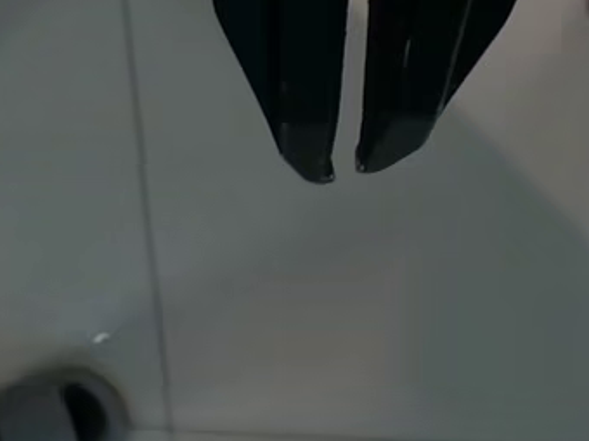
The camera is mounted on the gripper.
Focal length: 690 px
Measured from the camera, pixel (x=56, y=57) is 33 inches away.
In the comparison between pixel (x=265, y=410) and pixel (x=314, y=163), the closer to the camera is pixel (x=314, y=163).
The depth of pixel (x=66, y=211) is 33 inches.
